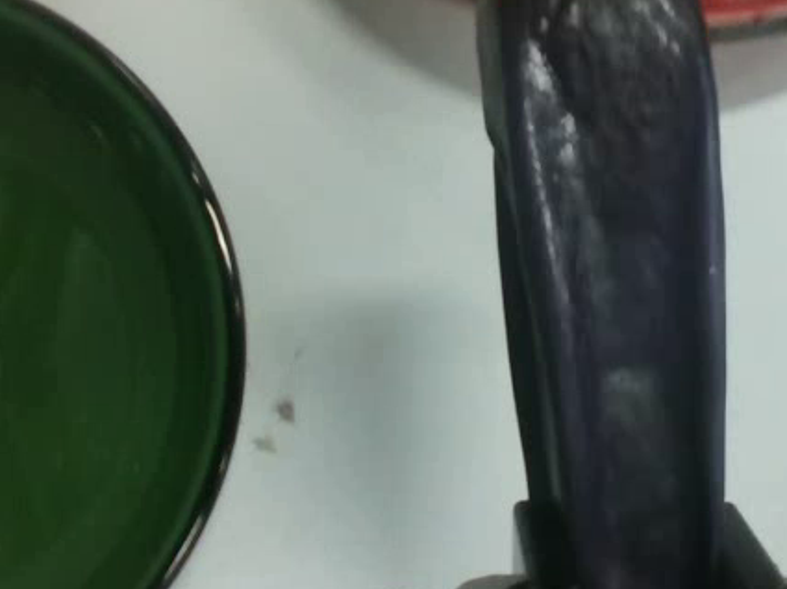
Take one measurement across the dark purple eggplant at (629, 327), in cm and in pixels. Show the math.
Actual size ≈ 3.1 cm
Edge pixels: (509, 339), (723, 319)
Apparent size = √((723 - 509)² + (339 - 319)²) = 215 px
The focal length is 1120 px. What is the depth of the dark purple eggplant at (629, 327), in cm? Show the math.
Depth = focal length · actual size / apparent size = 1120 · 3.1 / 215 = 16.1 cm
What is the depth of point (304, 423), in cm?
32.8
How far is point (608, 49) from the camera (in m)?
0.148
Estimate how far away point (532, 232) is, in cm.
15.2
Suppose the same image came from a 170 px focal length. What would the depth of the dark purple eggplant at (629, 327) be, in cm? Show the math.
Depth = focal length · actual size / apparent size = 170 · 3.1 / 215 = 2.5 cm
